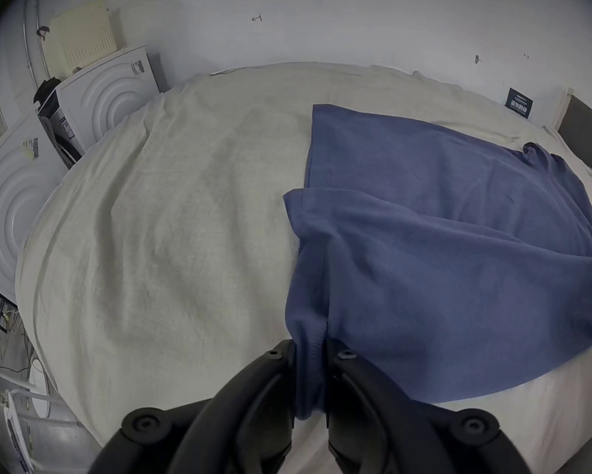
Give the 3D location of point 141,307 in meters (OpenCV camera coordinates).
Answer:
(-0.128, 0.056, 0.139)

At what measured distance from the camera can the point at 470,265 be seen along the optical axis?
15.0 centimetres

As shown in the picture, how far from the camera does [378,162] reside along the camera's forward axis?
23.9 cm

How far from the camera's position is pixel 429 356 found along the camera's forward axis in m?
0.115

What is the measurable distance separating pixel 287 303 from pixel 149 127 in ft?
1.734

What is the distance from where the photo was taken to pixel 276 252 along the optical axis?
0.522 ft

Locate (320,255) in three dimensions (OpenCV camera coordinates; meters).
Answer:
(0.020, 0.015, 0.169)

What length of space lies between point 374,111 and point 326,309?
31.7 cm

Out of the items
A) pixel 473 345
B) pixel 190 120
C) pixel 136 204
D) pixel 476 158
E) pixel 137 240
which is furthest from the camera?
pixel 190 120

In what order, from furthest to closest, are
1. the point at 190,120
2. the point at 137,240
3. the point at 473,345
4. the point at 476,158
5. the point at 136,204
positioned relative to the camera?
the point at 190,120, the point at 476,158, the point at 136,204, the point at 137,240, the point at 473,345

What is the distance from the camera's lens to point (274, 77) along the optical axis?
50.3cm

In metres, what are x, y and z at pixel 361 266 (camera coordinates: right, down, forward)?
(0.050, 0.023, 0.157)

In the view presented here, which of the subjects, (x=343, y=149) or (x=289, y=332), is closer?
(x=289, y=332)

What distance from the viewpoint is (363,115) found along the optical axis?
308mm

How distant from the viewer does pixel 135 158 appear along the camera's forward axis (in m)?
0.296

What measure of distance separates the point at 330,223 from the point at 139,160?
34.1cm

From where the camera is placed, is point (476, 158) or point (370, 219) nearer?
point (370, 219)

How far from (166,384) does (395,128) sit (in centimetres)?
41.5

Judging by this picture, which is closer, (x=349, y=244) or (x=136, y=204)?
(x=349, y=244)

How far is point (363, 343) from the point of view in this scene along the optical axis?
0.421 ft

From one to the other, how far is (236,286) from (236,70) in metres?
0.956

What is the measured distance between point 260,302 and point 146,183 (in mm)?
237

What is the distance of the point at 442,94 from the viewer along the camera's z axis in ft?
1.365
